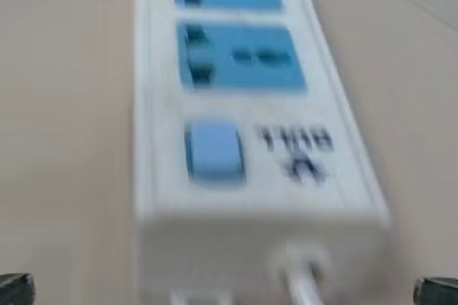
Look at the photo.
1. How wide does the hand have to open to take the blue switch? I need it in millimetres.
~13 mm.
